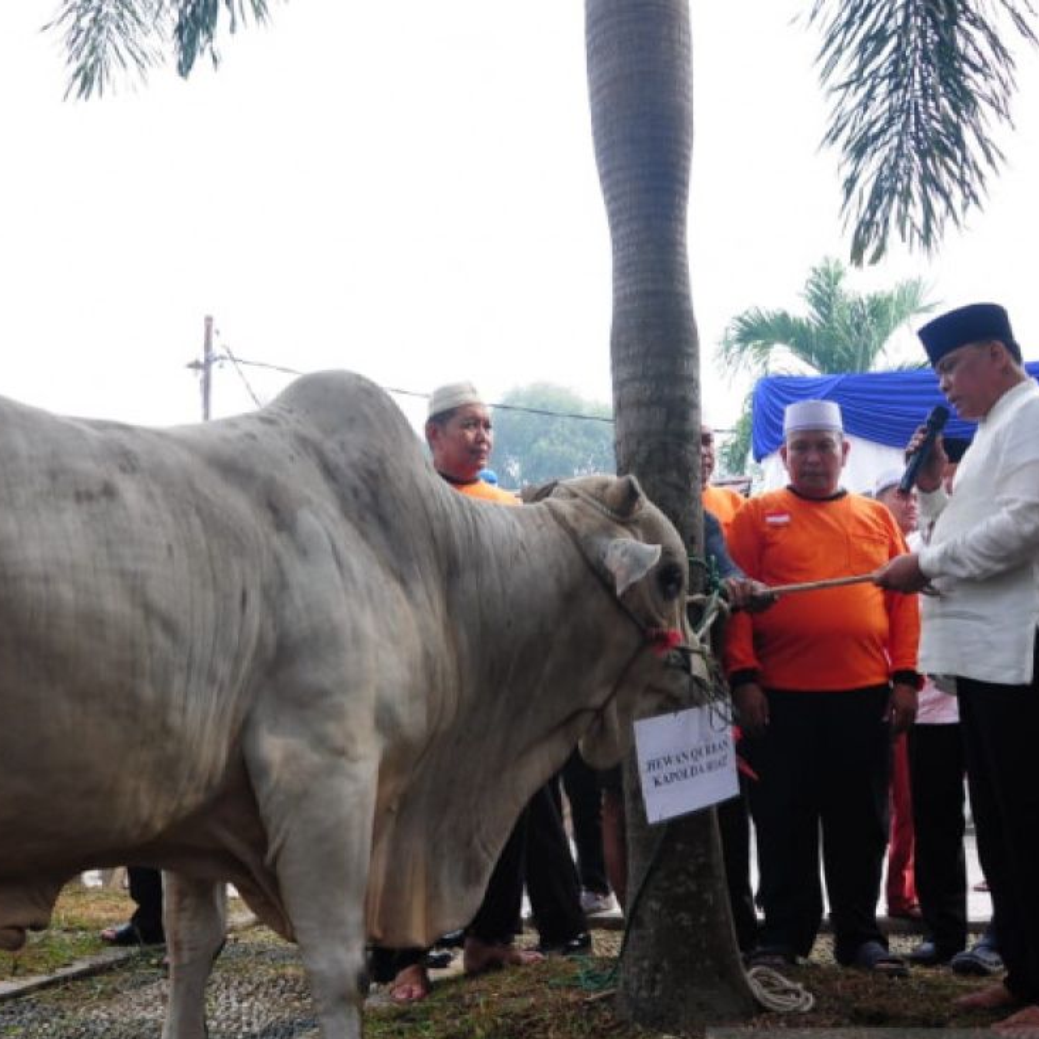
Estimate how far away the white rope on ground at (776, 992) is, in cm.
429.7
